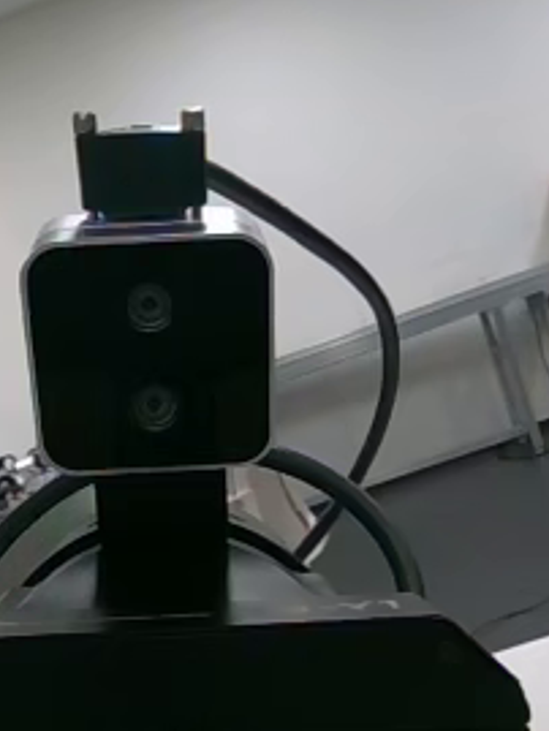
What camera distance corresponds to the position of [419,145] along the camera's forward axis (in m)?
4.512

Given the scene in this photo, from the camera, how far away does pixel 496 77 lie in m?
4.497

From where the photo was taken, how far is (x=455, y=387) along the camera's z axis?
4.612 metres

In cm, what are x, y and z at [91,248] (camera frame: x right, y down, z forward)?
(-3.0, -1.9, 17.9)

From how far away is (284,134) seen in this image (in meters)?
4.537

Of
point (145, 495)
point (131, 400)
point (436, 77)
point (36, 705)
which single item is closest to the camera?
point (36, 705)

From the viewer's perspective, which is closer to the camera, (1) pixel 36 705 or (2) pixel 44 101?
(1) pixel 36 705

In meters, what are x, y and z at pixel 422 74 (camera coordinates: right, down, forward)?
(0.587, -1.157, 4.511)

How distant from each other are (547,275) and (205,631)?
4439 millimetres

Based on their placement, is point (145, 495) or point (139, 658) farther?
point (145, 495)

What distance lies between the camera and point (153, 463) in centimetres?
19.4

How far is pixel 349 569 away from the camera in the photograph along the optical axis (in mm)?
3815

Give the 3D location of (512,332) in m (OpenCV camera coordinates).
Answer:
(0.996, -0.127, 4.634)

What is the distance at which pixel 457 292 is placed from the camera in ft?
14.850

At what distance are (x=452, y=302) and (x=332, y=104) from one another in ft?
3.113

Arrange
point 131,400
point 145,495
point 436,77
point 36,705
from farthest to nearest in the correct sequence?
point 436,77, point 145,495, point 131,400, point 36,705

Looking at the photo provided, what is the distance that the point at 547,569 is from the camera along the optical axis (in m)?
3.234

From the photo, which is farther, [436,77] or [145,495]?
[436,77]

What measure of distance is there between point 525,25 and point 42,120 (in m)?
1.993

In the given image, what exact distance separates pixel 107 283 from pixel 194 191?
25 millimetres

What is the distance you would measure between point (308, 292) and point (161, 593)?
14.143 ft

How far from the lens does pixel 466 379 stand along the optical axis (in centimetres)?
460.9

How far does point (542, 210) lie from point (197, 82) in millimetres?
1500
